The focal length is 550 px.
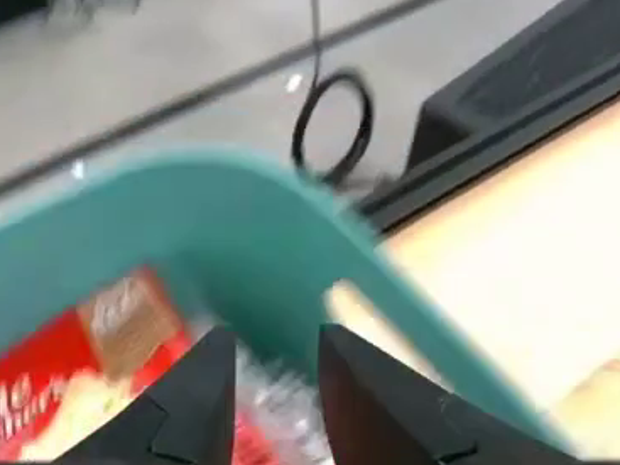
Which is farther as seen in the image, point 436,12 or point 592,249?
point 436,12

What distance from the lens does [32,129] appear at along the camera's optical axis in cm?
164.6

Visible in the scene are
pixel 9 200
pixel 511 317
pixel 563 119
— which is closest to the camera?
pixel 511 317

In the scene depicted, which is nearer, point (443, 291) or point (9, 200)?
point (443, 291)

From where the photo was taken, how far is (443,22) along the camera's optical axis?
204.7cm

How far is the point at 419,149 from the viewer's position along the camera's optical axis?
880 millimetres

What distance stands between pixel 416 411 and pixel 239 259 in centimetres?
13.3

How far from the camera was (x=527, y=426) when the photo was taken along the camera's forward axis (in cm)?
13.8

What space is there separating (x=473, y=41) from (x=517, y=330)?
1.887m

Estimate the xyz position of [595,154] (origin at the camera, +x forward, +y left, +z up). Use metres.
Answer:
(0.359, -0.169, 0.046)

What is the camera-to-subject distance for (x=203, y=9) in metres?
2.103

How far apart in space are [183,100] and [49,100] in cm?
45.4

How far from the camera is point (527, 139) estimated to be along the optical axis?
1.147 feet

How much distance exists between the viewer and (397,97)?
178.3 cm

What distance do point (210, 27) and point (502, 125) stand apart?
6.143 ft

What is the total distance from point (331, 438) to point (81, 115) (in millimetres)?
1810

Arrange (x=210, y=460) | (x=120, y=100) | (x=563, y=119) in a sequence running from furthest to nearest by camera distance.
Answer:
(x=120, y=100) > (x=563, y=119) > (x=210, y=460)

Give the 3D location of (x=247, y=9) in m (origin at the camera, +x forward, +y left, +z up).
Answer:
(2.104, 0.244, 0.844)

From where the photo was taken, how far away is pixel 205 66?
6.129ft

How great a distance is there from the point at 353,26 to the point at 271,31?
295mm

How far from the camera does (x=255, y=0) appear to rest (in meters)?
2.139

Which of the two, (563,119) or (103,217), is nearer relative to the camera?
(103,217)

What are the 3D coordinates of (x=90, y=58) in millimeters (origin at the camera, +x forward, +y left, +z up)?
(1894, 786, 624)
